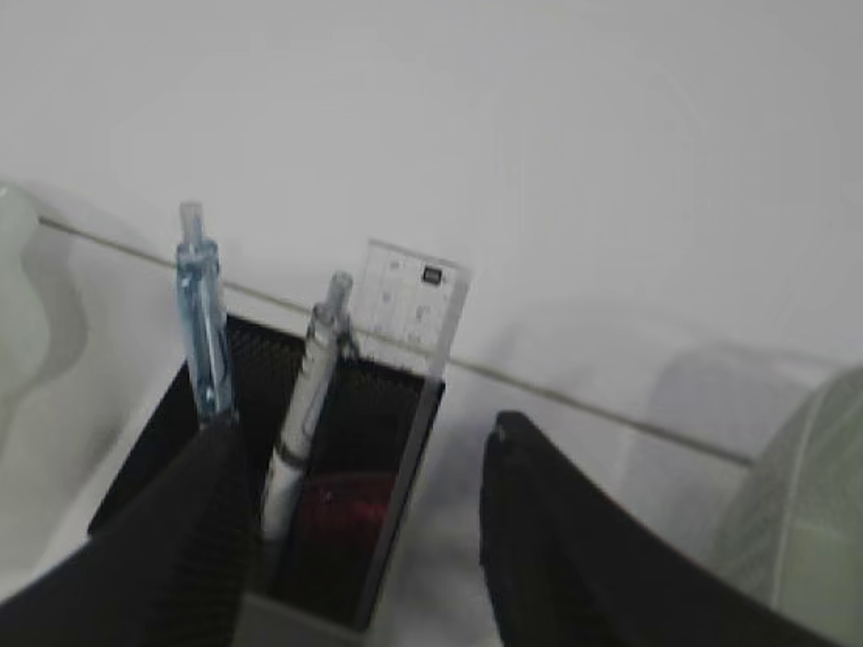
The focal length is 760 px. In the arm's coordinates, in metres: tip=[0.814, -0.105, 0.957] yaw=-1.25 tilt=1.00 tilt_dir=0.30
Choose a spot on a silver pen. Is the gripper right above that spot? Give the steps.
Silver pen: pixel (329, 317)
Spot straight below the gripper: (337, 615)
Gap right in the image ≈ -0.004 m
Gap up in the image ≈ 0.059 m
Image right, in the arm's axes = (cos(yaw), sin(yaw)) = (cos(-1.25), sin(-1.25)) = (0.315, -0.949)
Image up, in the arm's axes = (-sin(yaw), cos(yaw)) = (0.949, 0.315)
Move = gap right * image right + gap up * image up = -0.004 * (0.315, -0.949) + 0.059 * (0.949, 0.315) = (0.055, 0.022) m
Goal = tip + move = (0.814, -0.105) + (0.055, 0.022) = (0.869, -0.083) m
Distance to move = sqrt(0.055^2 + 0.022^2) = 0.059 m
Lined up (within 0.02 m)? 0.059 >= 0.02, so no
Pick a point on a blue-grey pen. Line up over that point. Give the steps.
Blue-grey pen: pixel (199, 270)
Spot straight below the gripper: (337, 615)
Gap right in the image ≈ -0.039 m
Gap up in the image ≈ 0.064 m
Image right, in the arm's axes = (cos(yaw), sin(yaw)) = (cos(-1.25), sin(-1.25)) = (0.315, -0.949)
Image up, in the arm's axes = (-sin(yaw), cos(yaw)) = (0.949, 0.315)
Move = gap right * image right + gap up * image up = -0.039 * (0.315, -0.949) + 0.064 * (0.949, 0.315) = (0.048, 0.057) m
Goal = tip + move = (0.814, -0.105) + (0.048, 0.057) = (0.862, -0.048) m
Distance to move = sqrt(0.048^2 + 0.057^2) = 0.075 m
Already lined up (within 0.02 m)? 0.075 >= 0.02, so no
